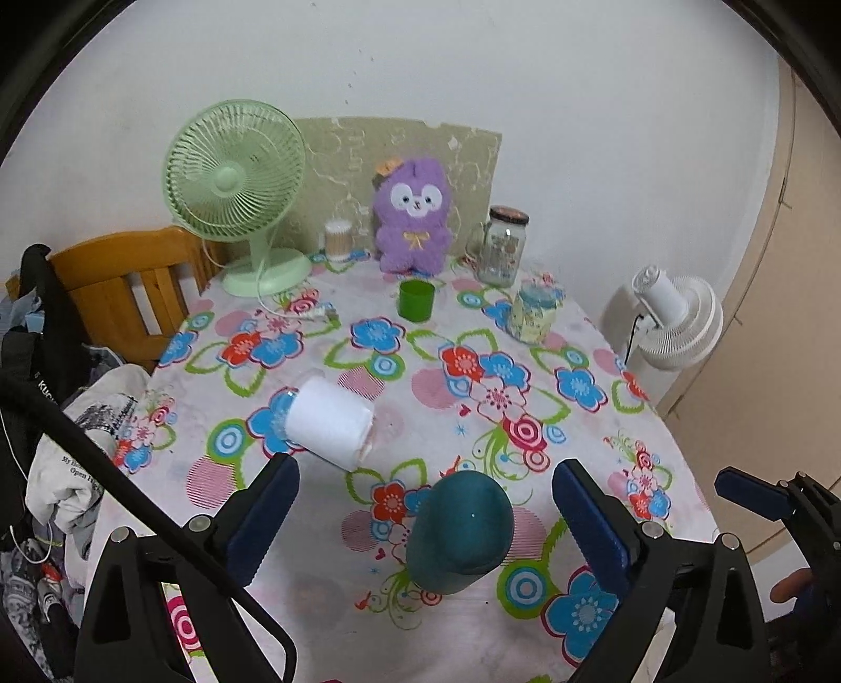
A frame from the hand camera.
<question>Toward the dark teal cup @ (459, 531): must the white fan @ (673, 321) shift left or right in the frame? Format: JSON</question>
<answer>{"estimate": "left"}</answer>
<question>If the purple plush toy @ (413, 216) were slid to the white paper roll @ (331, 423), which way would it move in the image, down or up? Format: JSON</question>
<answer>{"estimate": "down"}</answer>
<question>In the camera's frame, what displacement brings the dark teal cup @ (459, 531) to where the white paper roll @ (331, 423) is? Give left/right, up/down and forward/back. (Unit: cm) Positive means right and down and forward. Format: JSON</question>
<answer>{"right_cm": -9, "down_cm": -4, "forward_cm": 11}</answer>
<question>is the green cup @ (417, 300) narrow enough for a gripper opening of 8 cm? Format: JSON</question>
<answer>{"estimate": true}</answer>
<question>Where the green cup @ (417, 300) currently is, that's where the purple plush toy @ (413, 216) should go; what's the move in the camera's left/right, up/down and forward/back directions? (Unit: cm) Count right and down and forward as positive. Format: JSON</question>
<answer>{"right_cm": 1, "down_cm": 17, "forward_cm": -8}</answer>
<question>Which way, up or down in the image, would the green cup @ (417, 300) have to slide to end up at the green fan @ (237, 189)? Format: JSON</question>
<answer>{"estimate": "up"}</answer>
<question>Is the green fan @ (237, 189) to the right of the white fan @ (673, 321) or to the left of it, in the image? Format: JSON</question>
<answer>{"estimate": "left"}</answer>
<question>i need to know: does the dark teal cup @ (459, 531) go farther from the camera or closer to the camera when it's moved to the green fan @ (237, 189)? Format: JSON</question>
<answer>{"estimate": "farther"}</answer>
